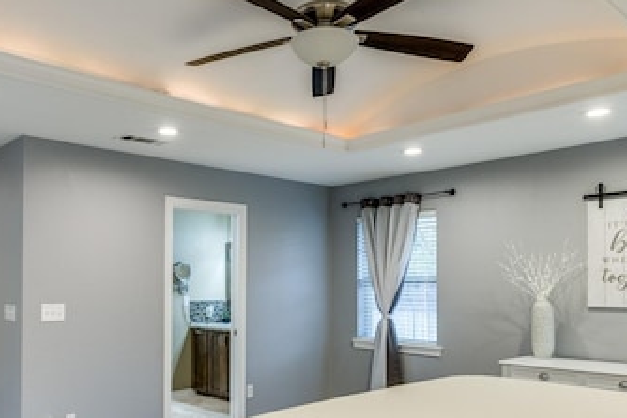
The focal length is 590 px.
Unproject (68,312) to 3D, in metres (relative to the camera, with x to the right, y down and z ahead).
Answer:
(-1.77, 0.74, 4.03)

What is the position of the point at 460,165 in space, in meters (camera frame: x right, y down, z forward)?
(1.22, -0.34, 5.24)

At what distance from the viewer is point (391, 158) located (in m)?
4.92

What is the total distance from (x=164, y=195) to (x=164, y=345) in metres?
1.22

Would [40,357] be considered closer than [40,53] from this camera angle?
No

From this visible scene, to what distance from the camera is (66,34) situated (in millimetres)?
2977

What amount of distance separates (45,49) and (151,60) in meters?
0.56

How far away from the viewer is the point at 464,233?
16.9 feet

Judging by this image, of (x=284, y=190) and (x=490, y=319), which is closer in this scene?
(x=490, y=319)

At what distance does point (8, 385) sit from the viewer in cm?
386

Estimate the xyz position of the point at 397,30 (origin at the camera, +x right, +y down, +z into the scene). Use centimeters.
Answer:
(42, -93, 329)

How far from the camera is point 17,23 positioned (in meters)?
2.83

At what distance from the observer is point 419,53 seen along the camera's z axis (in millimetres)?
2831

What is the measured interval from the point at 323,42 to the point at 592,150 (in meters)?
2.78

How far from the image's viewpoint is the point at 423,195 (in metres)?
5.44

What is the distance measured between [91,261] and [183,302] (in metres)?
2.80

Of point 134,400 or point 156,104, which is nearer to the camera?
point 156,104

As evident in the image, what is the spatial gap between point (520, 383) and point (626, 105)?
1.71m

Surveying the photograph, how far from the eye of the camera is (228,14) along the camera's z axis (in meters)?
2.97

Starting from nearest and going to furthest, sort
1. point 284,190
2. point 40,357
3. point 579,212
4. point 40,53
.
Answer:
point 40,53
point 40,357
point 579,212
point 284,190

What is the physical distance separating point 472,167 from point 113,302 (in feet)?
10.3

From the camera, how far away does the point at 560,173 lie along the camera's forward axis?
4.69 metres

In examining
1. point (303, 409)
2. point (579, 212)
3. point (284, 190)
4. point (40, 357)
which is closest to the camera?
point (303, 409)
